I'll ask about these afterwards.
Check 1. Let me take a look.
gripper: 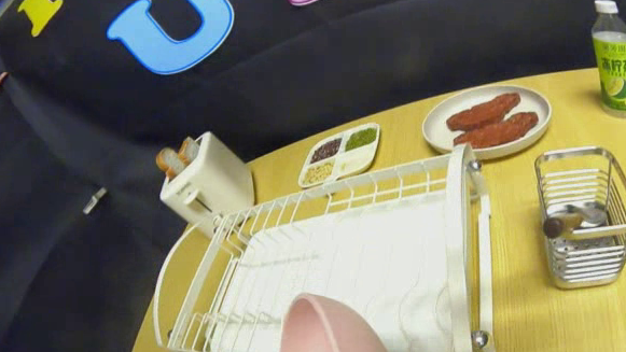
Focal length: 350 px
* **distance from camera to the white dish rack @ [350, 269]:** 405 millimeters
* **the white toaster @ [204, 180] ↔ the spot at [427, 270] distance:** 425 millimeters
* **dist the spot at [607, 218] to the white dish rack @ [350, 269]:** 295 millimeters
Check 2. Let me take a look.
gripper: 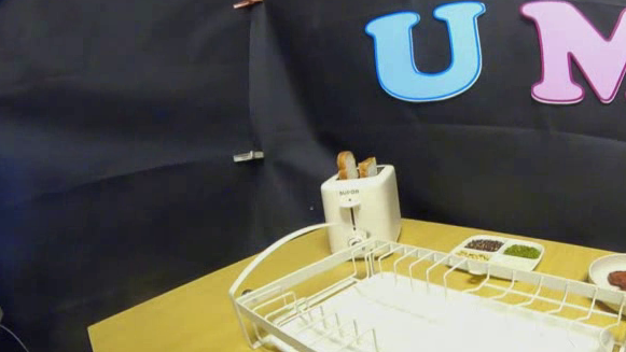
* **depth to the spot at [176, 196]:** 930 millimeters
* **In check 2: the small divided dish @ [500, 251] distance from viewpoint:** 553 millimeters
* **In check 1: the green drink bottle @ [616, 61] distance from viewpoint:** 311 millimeters
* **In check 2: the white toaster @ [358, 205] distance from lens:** 589 millimeters
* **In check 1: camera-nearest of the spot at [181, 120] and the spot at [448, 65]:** The spot at [448, 65]
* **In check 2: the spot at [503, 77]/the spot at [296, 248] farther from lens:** The spot at [296, 248]
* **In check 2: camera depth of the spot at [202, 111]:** 976 millimeters
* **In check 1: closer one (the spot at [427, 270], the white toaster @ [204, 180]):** The spot at [427, 270]
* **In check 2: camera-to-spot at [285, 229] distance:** 1070 millimeters
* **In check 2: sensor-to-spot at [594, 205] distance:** 544 millimeters
